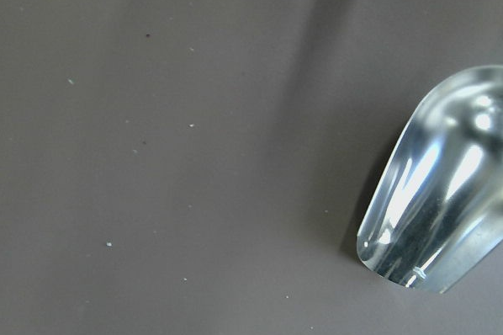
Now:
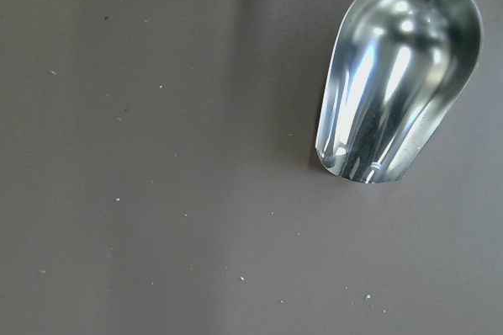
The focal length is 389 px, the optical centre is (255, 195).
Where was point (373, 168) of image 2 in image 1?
[415, 274]
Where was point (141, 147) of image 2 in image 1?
[152, 189]
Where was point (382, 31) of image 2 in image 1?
[454, 123]
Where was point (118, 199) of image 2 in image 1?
[109, 244]
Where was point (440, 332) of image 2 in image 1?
out of view
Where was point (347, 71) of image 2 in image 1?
[411, 156]
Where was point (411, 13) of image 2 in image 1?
[492, 110]
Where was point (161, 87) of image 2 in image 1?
[191, 126]
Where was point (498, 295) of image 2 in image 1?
out of view
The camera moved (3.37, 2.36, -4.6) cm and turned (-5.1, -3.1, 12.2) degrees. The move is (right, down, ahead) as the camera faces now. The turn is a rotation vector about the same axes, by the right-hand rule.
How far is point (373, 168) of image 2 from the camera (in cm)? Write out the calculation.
Match in image 1: (415, 274)
Lens distortion: small
With the camera's turn undone = (415, 274) rotated by (5.1, 3.1, -12.2) degrees = (448, 202)
Disparity in x = 448 - 373 = 75 px
Pixels from centre = 448 - 255 = 193 px
Depth = (focal length * move right - pixels from centre * move ahead) / disparity = (389 * 3.37 - 193 * (-4.6)) / 75 = (1310.93 - (-887.8)) / 75 = 2198.73 / 75 = 29.3 cm
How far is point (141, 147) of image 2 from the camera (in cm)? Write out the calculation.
Match in image 1: (152, 189)
Lens distortion: small
With the camera's turn undone = (152, 189) rotated by (5.1, 3.1, -12.2) degrees = (171, 174)
Disparity in x = 171 - 141 = 30 px
Pixels from centre = 171 - 255 = -84 px
Depth = (focal length * move right - pixels from centre * move ahead) / disparity = (389 * 3.37 - (-84) * (-4.6)) / 30 = (1310.93 - 386.4) / 30 = 924.53 / 30 = 30.8 cm
